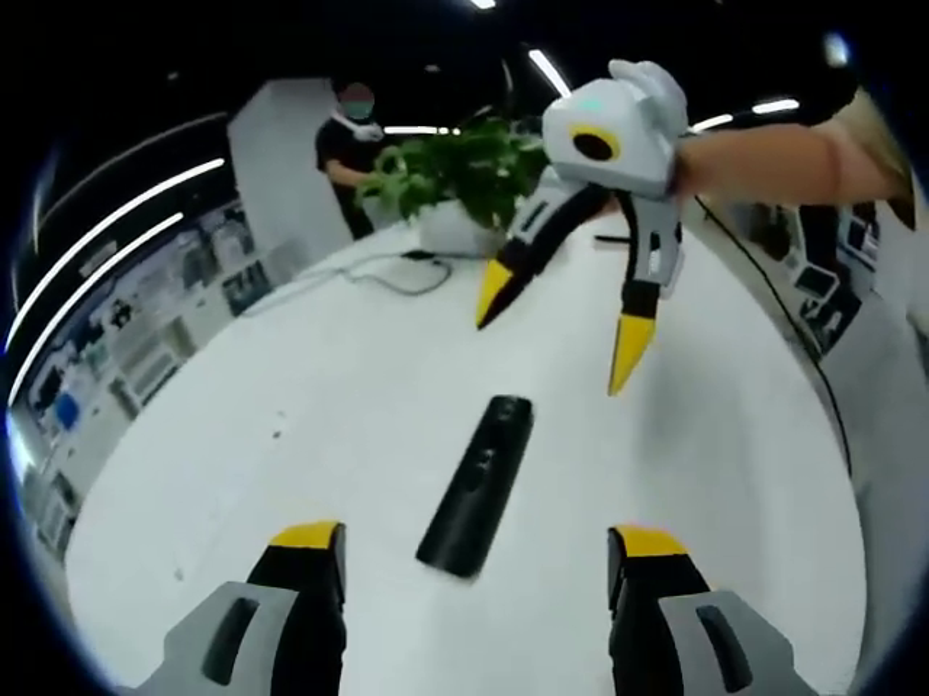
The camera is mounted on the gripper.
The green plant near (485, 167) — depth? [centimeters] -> 44.8 centimeters
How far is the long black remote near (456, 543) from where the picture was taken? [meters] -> 0.168 meters
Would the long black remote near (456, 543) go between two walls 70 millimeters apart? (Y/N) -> Y
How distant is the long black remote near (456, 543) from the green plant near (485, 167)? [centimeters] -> 54.2 centimeters
